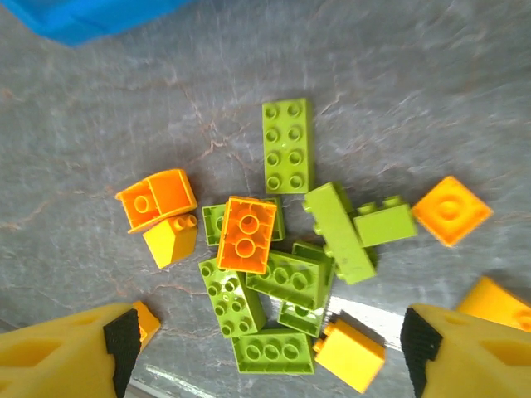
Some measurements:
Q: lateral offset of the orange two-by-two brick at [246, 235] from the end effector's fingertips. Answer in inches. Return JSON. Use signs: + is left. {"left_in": 0.6}
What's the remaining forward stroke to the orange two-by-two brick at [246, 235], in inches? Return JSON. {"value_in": 4.6}
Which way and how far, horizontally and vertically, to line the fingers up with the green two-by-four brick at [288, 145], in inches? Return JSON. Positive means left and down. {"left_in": -0.5, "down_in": -0.3}
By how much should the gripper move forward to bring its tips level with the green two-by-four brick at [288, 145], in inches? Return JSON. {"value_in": 5.8}
